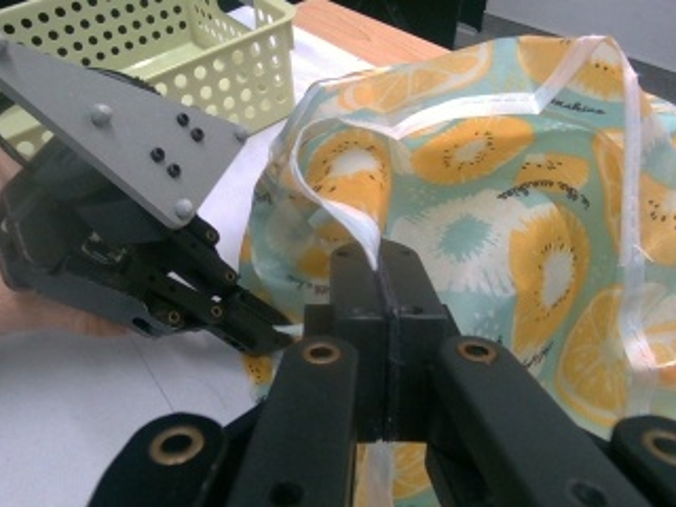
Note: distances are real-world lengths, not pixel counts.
### What is the distance between pixel <246, 393> and pixel <653, 47>, measured point to point?
162.5cm or so.

### Estimate how far pixel <115, 425> lies from pixel <670, 205> in the physical scene.
~25.6cm

### Looking at this photo, is pixel <174, 119> farther from the camera than pixel <115, 425>?
No

### Of the two, pixel <104, 121> and pixel <246, 393>, which one is farther back?
Farther: pixel <246, 393>

